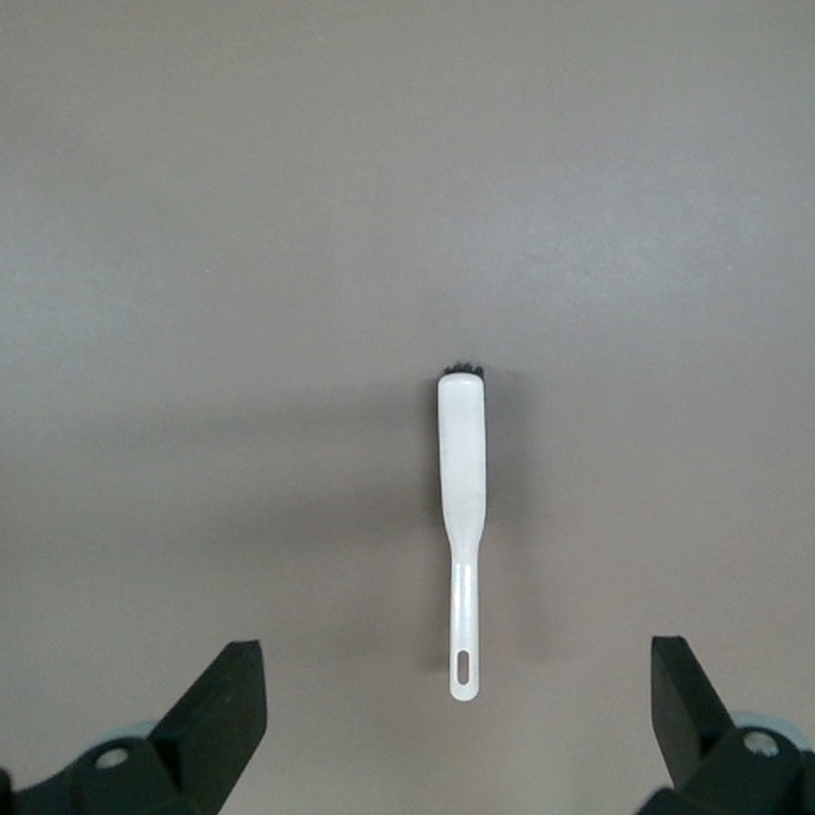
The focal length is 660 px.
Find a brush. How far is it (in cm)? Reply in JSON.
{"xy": [460, 511], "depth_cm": 57.7}
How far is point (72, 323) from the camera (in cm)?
58.8
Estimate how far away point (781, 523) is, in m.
0.618
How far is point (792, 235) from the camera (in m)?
0.575
